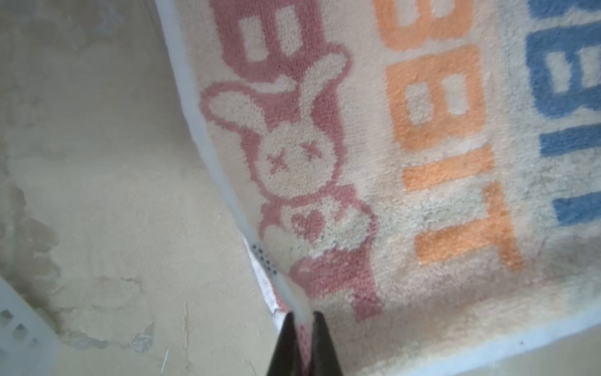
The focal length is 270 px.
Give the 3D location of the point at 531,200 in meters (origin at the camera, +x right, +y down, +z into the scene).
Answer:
(0.097, 0.005, 0.109)

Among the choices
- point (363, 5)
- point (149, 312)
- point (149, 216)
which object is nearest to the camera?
point (363, 5)

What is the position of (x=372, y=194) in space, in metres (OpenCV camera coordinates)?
(0.029, 0.002, 0.106)

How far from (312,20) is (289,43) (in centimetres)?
1.2

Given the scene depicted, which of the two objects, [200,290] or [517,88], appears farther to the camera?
[200,290]

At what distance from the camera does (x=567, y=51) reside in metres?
0.101

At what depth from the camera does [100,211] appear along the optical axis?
143mm

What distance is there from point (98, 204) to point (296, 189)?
11.0cm

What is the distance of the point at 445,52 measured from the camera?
0.100 metres

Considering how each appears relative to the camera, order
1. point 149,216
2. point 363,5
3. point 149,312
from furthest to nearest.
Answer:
point 149,312 → point 149,216 → point 363,5

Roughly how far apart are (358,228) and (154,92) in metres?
0.107

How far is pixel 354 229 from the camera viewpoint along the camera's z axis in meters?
0.107

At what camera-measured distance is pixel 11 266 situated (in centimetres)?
15.3

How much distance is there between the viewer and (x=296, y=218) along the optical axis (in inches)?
4.16

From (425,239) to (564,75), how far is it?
83mm

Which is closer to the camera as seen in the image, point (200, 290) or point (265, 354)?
point (200, 290)

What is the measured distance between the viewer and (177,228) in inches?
5.82

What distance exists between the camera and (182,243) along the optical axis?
0.151 meters

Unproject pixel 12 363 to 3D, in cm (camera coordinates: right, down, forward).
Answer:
(-13.6, 7.7, 13.3)

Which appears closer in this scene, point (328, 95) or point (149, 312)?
point (328, 95)

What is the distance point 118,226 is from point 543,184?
8.03 inches

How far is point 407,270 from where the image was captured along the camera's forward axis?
109mm

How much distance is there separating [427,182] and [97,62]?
150 millimetres
